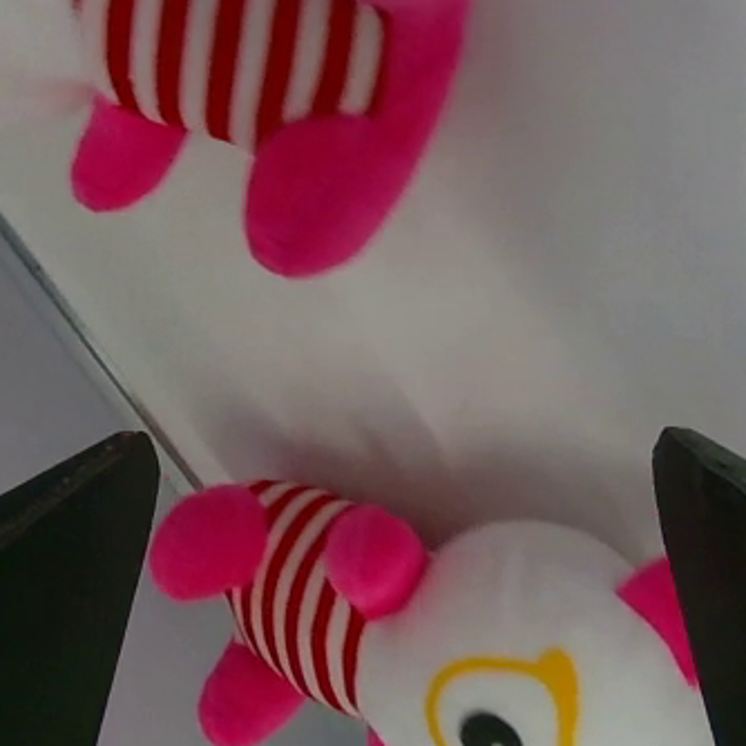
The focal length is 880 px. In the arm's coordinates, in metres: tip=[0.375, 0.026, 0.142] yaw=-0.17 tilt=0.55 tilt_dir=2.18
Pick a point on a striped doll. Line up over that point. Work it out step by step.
Striped doll: pixel (514, 673)
Where the gripper would land: (580, 212)
Error right in the picture ~ 0.008 m (measured in the arm's xy plane; from this camera angle, the point appears left of the landing spot)
Error up in the picture ~ -0.112 m
Picture right, in the arm's axes = (cos(yaw), sin(yaw)) = (cos(-0.17), sin(-0.17)) = (0.986, -0.169)
Picture up, in the arm's axes = (-sin(yaw), cos(yaw)) = (0.169, 0.986)
Move = error right * picture right + error up * picture up = 0.008 * (0.986, -0.169) + (-0.112) * (0.169, 0.986) = (-0.011, -0.112) m
Target = tip + move = (0.375, 0.026) + (-0.011, -0.112) = (0.364, -0.086) m
Distance to move = sqrt((-0.011)**2 + (-0.112)**2) = 0.113 m
Lined up to begin with (within 0.02 m)? 0.113 >= 0.02, so no
